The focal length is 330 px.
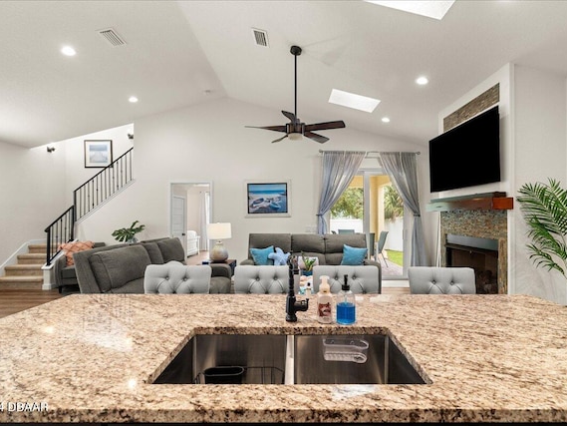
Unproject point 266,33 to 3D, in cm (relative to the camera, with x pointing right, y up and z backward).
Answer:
(-20, 214, -389)

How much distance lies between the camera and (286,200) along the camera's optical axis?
666 centimetres

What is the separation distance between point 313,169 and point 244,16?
341 cm

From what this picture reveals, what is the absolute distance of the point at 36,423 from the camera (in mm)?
765

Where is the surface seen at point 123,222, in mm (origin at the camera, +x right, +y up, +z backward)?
(-3348, -208, -6839)

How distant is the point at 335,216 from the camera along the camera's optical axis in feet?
21.9

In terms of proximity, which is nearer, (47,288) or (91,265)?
(91,265)

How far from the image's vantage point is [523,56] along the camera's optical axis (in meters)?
3.10

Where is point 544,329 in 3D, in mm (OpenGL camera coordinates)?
(979, -437, -1215)

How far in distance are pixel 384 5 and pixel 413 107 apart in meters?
2.27

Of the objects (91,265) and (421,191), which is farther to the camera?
(421,191)

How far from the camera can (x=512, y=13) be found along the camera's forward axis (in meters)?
2.57

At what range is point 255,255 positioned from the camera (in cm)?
541

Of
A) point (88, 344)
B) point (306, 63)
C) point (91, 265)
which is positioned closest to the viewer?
point (88, 344)

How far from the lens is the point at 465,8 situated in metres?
2.62

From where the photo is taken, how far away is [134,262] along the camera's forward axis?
409 cm

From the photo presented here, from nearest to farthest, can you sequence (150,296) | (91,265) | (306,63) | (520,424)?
(520,424) < (150,296) < (91,265) < (306,63)

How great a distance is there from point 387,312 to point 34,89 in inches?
223

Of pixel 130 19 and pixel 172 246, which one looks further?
pixel 172 246

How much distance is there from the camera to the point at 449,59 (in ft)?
11.2

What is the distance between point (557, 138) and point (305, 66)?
3006 millimetres

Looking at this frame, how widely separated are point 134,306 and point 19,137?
6.56m

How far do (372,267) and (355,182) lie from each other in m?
4.83
